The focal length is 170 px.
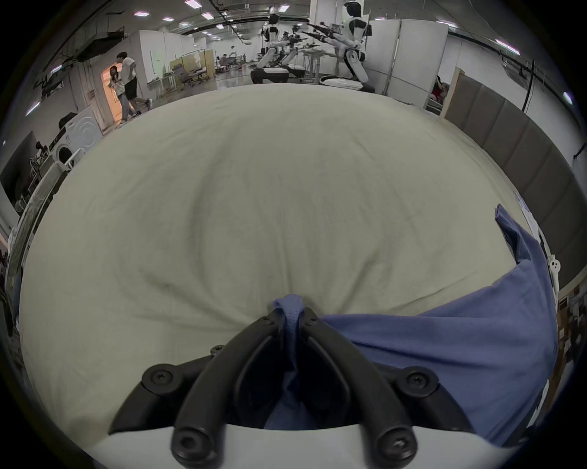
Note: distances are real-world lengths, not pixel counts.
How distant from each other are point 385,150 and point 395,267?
7.26 inches

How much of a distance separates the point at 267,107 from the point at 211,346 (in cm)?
39.1

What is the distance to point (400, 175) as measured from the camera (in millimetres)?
175

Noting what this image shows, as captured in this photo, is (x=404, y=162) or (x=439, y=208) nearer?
(x=439, y=208)

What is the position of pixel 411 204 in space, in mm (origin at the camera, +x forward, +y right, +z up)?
(149, 120, 31)

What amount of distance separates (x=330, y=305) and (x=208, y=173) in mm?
167

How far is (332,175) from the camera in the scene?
163 mm

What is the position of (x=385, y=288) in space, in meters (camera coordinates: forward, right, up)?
(0.106, 0.063, -0.036)

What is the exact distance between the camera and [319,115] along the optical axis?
0.884 feet

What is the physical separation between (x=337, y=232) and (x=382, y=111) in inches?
17.62

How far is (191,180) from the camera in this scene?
15.4 centimetres

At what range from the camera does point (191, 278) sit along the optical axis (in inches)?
3.94

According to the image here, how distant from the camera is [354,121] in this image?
10.54 inches

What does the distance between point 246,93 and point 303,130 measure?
0.355 m

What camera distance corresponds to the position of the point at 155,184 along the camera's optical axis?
153 mm

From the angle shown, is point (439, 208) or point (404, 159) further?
point (404, 159)

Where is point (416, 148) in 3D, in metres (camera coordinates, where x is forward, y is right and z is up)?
(0.235, 0.220, 0.156)

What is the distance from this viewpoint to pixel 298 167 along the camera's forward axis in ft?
0.549

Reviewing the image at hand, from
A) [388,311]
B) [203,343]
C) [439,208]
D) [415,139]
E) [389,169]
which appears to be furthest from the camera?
[415,139]

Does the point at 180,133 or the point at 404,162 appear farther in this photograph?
the point at 180,133

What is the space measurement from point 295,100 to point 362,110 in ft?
0.534

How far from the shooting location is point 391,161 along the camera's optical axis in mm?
192

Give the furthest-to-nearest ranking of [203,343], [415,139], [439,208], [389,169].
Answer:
1. [415,139]
2. [389,169]
3. [439,208]
4. [203,343]
